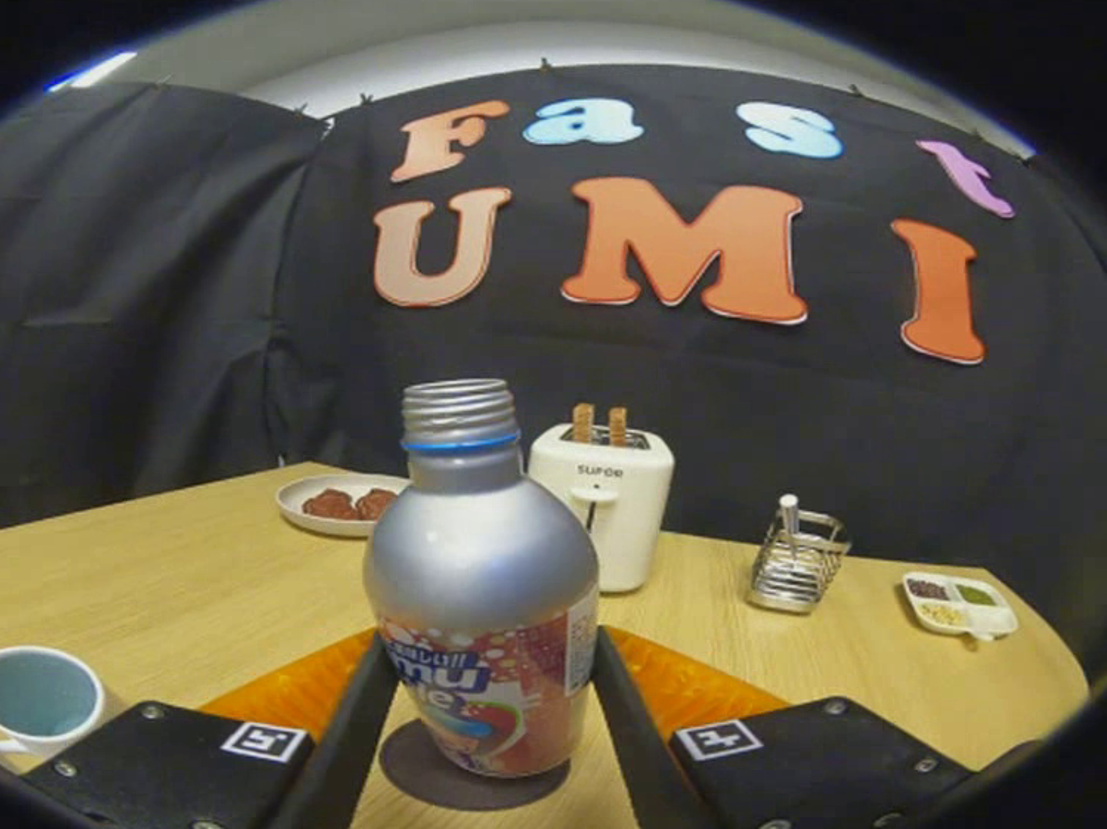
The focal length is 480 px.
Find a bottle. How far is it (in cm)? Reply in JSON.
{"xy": [482, 585], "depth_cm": 10.4}
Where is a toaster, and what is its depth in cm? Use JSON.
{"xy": [615, 501], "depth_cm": 38.8}
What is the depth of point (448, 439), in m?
0.107
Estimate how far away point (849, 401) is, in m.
0.515
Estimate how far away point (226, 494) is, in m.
0.625
